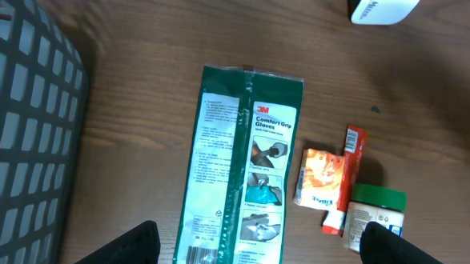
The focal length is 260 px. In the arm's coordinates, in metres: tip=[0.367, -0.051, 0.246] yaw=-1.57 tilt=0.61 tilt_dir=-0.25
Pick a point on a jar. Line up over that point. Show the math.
Jar: pixel (378, 202)
Going straight down, the gripper lands at: (224, 195)
Offset right in the picture ~ 0.179 m
Offset up in the picture ~ -0.005 m
Picture right, in the arm's axes = (cos(yaw), sin(yaw)) = (cos(-1.57), sin(-1.57)) = (0.001, -1.000)
Picture up, in the arm's axes = (-sin(yaw), cos(yaw)) = (1.000, 0.001)
Move = offset right * picture right + offset up * picture up = 0.179 * (0.001, -1.000) + (-0.005) * (1.000, 0.001) = (-0.005, -0.179) m
New position = tip + move = (0.367, -0.051) + (-0.005, -0.179) = (0.362, -0.230) m
Length of the move = sqrt((-0.005)**2 + (-0.179)**2) = 0.179 m
Lined up to begin with (within 0.02 m)? 0.179 >= 0.02, so no
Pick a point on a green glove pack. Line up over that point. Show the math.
Green glove pack: pixel (228, 250)
Going straight down, the gripper lands at: (224, 195)
Offset right in the picture ~ 0.007 m
Offset up in the picture ~ -0.067 m
Picture right, in the arm's axes = (cos(yaw), sin(yaw)) = (cos(-1.57), sin(-1.57)) = (0.001, -1.000)
Picture up, in the arm's axes = (-sin(yaw), cos(yaw)) = (1.000, 0.001)
Move = offset right * picture right + offset up * picture up = 0.007 * (0.001, -1.000) + (-0.067) * (1.000, 0.001) = (-0.067, -0.007) m
New position = tip + move = (0.367, -0.051) + (-0.067, -0.007) = (0.300, -0.058) m
Length of the move = sqrt((-0.067)**2 + (-0.007)**2) = 0.067 m
Lined up to begin with (within 0.02 m)? 0.067 >= 0.02, so no
